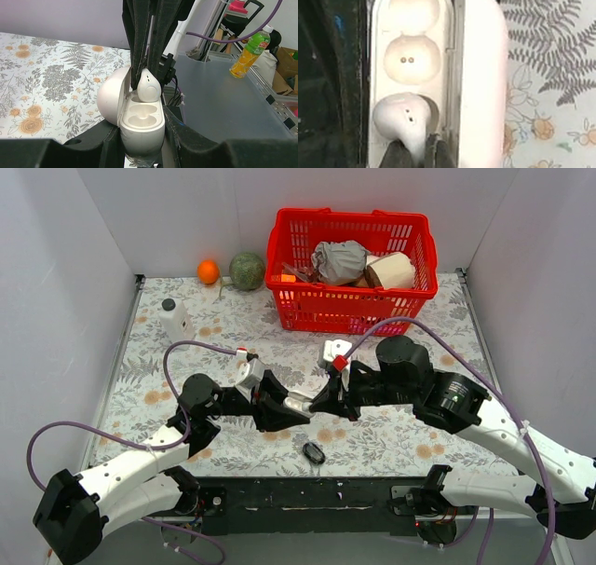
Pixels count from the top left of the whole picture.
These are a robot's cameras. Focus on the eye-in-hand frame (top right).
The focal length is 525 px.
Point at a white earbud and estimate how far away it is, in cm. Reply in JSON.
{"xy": [405, 120], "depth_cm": 14.0}
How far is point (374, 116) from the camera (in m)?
0.148
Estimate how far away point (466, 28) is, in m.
0.138
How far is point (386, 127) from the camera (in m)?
0.143
